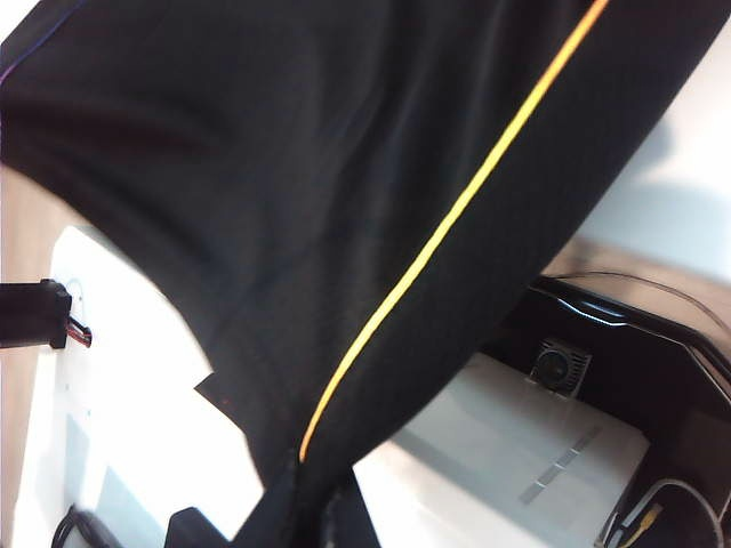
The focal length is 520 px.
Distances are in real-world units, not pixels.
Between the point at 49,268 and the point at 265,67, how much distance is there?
0.385 metres

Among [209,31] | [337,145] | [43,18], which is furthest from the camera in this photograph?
[43,18]

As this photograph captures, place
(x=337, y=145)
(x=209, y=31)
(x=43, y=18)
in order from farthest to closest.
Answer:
(x=43, y=18) > (x=209, y=31) > (x=337, y=145)

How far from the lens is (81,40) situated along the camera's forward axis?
39.0 cm

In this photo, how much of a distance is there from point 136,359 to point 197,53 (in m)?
0.242

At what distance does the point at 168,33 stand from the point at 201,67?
0.154 ft

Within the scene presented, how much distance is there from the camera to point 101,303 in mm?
451

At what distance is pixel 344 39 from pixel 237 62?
2.98 inches

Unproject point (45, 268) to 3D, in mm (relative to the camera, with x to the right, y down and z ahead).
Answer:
(-343, -4, 548)

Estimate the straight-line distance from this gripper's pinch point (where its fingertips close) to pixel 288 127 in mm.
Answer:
217

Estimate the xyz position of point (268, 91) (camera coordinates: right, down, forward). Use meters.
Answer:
(-0.057, -0.099, 0.286)

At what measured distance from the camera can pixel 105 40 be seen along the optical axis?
37.5 centimetres

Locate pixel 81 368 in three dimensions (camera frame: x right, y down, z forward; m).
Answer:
(-0.273, 0.090, 0.491)

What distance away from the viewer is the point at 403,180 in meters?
0.233

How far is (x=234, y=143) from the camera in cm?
29.8

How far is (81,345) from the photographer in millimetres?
486

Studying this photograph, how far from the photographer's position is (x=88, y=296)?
46.7cm

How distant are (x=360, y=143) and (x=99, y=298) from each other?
318mm

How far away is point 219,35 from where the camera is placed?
12.31 inches

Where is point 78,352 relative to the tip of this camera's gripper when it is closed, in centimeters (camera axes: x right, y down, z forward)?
(-26.7, 3.8, 39.5)

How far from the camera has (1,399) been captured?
65.7 cm

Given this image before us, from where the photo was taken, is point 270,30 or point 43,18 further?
point 43,18

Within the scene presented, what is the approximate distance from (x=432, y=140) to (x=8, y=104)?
38.1 centimetres

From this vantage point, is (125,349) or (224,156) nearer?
(224,156)

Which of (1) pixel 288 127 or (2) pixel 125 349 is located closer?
(1) pixel 288 127
